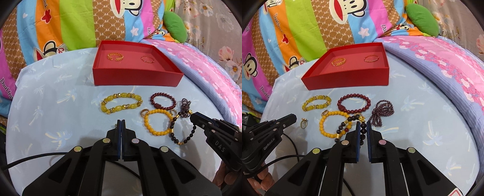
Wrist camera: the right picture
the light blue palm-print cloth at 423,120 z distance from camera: 5.7 inches
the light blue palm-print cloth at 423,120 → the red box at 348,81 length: 7.4 inches
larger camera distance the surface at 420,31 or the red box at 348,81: the surface at 420,31
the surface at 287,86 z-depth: 12.8 inches
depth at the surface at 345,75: 8.1 inches
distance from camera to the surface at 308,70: 9.9 inches
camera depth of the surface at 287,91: 11.6 inches
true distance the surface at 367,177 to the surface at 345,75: 8.1 inches
